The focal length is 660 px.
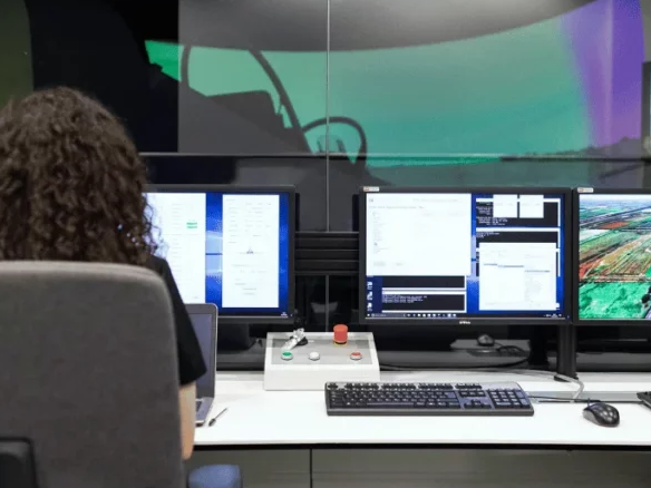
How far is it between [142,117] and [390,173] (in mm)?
886

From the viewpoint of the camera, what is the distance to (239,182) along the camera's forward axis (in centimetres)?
223

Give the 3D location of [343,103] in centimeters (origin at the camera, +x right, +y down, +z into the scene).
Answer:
(7, -49, 228)

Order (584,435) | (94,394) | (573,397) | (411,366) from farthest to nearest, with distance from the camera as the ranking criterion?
(411,366) > (573,397) > (584,435) > (94,394)

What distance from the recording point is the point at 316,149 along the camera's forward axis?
2.22 metres

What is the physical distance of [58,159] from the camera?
1.06m

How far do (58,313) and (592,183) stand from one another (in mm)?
1939

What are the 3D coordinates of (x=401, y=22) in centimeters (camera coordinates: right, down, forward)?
(27, -79, 232)

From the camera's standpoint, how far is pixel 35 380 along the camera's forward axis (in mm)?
792

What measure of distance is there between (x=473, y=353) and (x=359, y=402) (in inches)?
26.5

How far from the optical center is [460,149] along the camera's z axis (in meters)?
2.30

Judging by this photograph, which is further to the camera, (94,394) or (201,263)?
(201,263)

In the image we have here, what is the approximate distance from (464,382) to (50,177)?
1.14 m

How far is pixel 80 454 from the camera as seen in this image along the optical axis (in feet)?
2.70

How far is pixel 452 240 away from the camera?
1780 millimetres

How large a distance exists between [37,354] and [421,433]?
0.80 meters

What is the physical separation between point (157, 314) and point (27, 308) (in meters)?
0.15

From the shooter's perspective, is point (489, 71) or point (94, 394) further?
point (489, 71)

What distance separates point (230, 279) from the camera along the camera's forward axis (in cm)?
180

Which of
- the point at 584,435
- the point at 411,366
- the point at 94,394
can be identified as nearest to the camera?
the point at 94,394

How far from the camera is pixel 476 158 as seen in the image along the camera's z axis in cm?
225

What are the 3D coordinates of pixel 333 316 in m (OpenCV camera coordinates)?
(0.03, 0.23, 2.07)

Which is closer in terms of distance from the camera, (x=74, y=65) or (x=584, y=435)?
(x=584, y=435)
